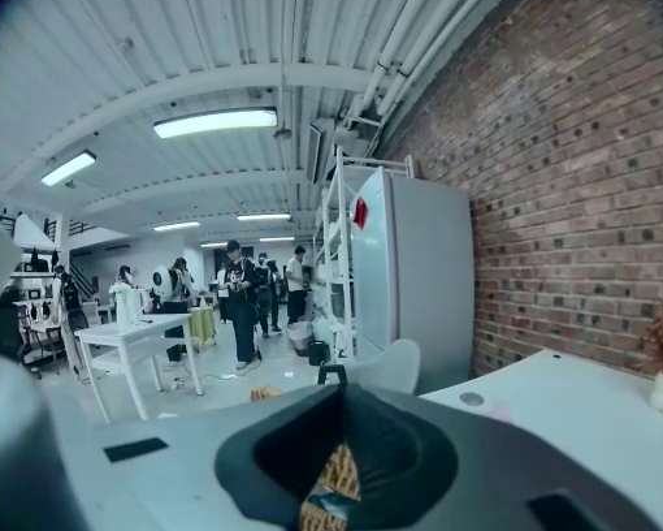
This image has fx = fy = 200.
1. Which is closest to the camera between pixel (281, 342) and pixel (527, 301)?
pixel (527, 301)
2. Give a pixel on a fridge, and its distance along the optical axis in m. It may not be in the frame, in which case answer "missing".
(428, 273), 0.88 m
